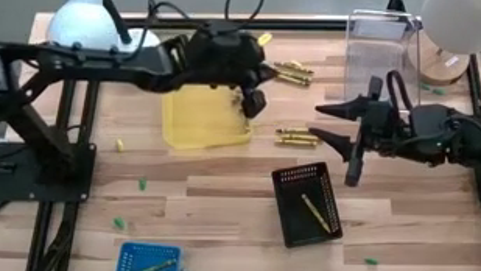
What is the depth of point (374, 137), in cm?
73.3
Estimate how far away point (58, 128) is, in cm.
91.7
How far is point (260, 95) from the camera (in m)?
0.90
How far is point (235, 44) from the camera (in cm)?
90.3
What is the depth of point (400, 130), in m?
0.78
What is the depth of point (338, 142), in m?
0.80
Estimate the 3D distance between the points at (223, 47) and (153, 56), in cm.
11.7
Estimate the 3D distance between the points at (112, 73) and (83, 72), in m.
0.05
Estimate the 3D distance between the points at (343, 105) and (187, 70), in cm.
26.5
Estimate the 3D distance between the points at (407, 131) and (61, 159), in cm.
61.7
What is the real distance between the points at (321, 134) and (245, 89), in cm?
19.1
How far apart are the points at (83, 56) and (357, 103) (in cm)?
42.9
